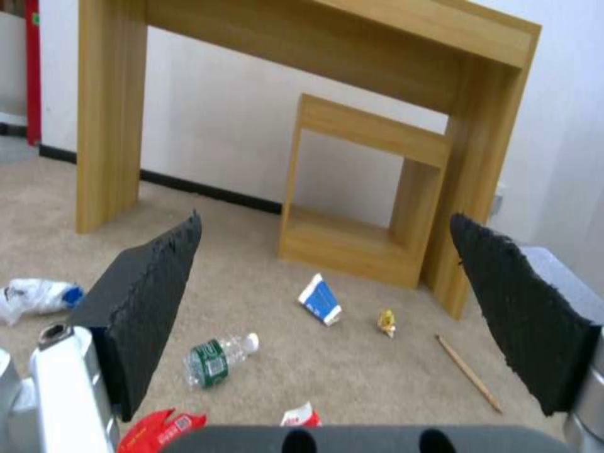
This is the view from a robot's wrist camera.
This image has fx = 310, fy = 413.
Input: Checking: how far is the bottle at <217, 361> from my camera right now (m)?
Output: I'd say 0.629 m.
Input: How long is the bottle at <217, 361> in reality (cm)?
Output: Somewhere around 16.7 cm.
